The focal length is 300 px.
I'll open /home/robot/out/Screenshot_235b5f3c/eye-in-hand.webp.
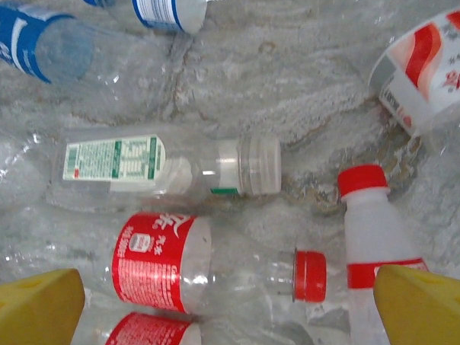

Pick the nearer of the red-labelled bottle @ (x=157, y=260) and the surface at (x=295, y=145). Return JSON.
{"answer": "red-labelled bottle @ (x=157, y=260)"}
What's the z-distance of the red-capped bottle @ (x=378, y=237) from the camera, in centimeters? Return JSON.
{"answer_cm": 17.5}
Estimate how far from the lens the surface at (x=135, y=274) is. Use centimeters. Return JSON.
{"answer_cm": 17.7}
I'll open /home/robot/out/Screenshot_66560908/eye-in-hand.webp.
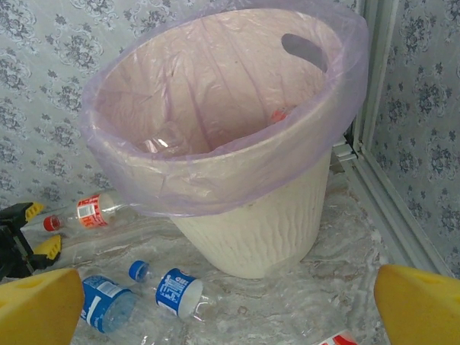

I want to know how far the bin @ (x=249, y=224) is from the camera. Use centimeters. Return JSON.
{"answer_cm": 30.8}
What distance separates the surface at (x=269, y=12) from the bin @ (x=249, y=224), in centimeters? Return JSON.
{"answer_cm": 25.6}
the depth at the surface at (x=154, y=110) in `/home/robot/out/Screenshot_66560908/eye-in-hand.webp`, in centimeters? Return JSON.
{"answer_cm": 41.6}
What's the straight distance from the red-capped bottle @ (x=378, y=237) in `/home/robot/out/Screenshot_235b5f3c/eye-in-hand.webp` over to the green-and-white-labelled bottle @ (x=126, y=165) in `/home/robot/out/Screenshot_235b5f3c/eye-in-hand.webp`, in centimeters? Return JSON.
{"answer_cm": 16.3}
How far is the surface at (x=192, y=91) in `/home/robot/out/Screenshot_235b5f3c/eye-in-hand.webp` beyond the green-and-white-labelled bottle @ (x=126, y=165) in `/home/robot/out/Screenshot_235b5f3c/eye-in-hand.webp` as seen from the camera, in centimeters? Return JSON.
{"answer_cm": 6.8}
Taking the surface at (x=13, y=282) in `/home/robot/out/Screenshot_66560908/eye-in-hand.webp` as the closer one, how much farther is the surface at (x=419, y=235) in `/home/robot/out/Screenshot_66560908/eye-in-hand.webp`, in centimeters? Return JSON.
{"answer_cm": 40.4}
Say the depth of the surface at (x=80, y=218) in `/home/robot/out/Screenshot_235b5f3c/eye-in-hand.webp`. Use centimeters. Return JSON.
{"answer_cm": 21.5}
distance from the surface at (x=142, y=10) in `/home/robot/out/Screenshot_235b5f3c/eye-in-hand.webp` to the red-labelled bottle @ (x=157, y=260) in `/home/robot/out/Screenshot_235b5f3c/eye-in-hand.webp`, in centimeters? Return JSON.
{"answer_cm": 20.0}
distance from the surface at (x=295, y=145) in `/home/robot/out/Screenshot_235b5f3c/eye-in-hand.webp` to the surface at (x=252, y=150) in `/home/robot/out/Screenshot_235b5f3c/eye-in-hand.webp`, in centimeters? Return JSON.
{"answer_cm": 5.6}
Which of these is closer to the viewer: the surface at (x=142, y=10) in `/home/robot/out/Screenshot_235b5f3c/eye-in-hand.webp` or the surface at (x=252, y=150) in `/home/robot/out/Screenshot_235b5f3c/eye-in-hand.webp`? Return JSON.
{"answer": "surface at (x=252, y=150) in `/home/robot/out/Screenshot_235b5f3c/eye-in-hand.webp`"}
